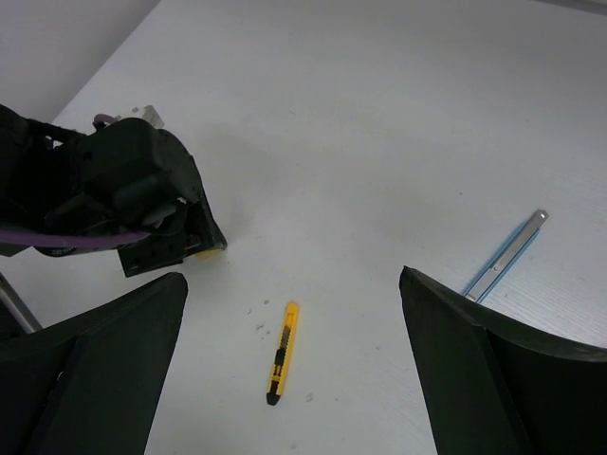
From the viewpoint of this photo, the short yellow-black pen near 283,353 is 381 mm away.
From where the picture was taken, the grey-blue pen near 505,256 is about 356 mm away.
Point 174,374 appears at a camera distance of 414 mm.
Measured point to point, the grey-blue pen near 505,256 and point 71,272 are 537 mm apart.
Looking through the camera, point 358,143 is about 454 mm away.
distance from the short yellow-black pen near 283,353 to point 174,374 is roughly 133 mm
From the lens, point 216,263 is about 450 mm away.
